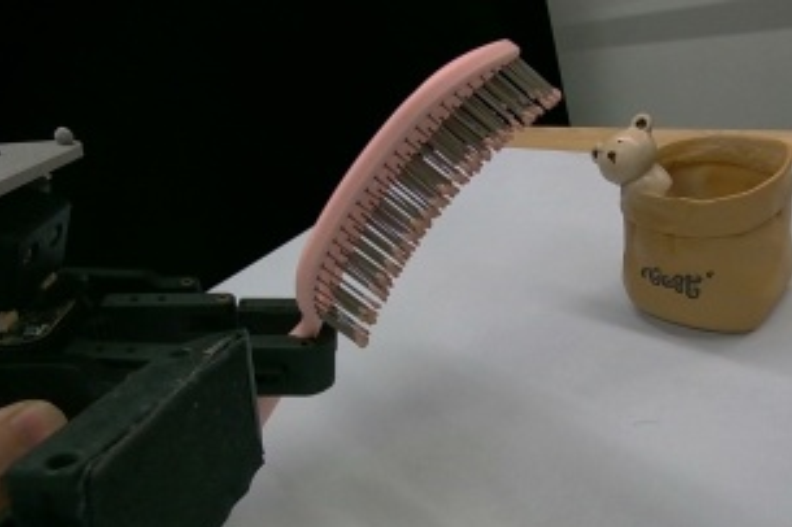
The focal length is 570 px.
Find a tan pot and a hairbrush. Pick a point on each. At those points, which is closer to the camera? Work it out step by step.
Tan pot: at (707, 260), depth ≈ 25.6 cm
Hairbrush: at (481, 97), depth ≈ 18.0 cm
Depths: 18.0 < 25.6
Answer: hairbrush
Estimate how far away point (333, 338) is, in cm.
21.7
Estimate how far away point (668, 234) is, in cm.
26.1
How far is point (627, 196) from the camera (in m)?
0.270
